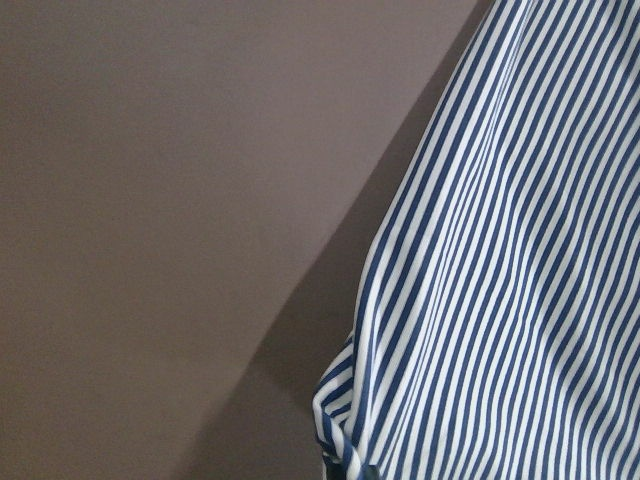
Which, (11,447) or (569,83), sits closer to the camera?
(11,447)

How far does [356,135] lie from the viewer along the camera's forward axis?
0.226m

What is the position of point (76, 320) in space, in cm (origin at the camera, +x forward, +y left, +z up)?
(20.8, 10.9, -3.5)

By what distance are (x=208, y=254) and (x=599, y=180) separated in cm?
19.8

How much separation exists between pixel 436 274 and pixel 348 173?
0.208 ft

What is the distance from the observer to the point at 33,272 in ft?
0.682

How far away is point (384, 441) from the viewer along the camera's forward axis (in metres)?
0.190

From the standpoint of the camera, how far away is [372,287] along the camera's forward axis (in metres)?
0.199

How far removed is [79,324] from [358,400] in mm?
128

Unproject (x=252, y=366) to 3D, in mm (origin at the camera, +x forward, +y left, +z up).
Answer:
(213, 31, -57)

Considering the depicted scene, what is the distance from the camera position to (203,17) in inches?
8.86

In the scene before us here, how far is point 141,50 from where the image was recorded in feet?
0.725

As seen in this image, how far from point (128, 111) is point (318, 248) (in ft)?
0.360

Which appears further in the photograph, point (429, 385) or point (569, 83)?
point (569, 83)

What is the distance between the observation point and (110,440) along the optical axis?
20.5 centimetres

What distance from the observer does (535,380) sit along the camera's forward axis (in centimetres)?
22.7

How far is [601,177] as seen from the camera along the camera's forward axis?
0.772ft

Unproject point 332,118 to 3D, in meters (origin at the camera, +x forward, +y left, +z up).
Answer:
(0.226, -0.006, 0.060)

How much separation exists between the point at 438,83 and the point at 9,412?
25.0cm

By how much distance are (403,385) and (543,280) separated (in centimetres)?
9.3
